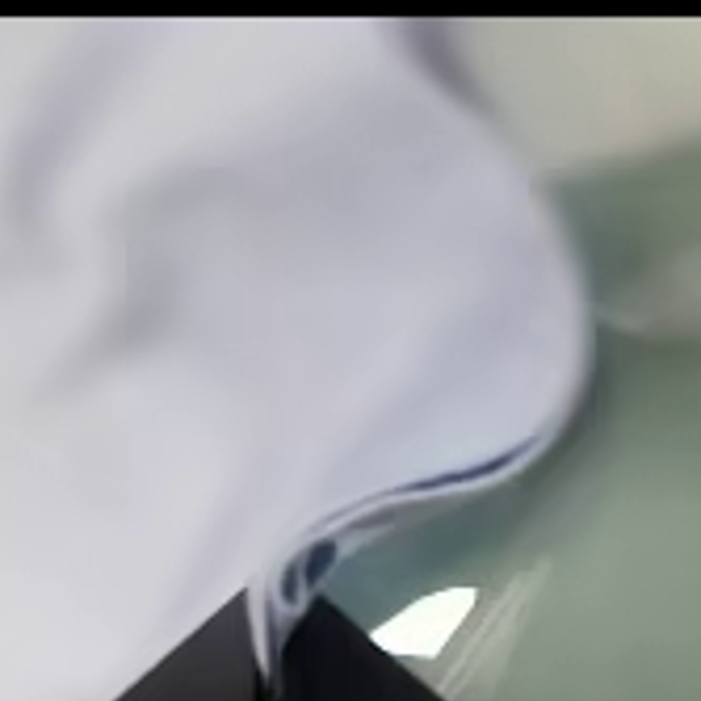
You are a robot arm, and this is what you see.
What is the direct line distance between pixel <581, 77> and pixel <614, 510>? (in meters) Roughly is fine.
They're about 0.07 m apart.
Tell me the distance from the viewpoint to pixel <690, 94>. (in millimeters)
The depth is 142 mm.
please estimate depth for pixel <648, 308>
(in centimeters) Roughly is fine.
I'd estimate 16 cm.
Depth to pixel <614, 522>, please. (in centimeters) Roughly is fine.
Roughly 18 cm from the viewpoint.
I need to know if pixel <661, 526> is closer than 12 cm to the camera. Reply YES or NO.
NO
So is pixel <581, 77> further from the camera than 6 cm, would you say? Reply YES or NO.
YES
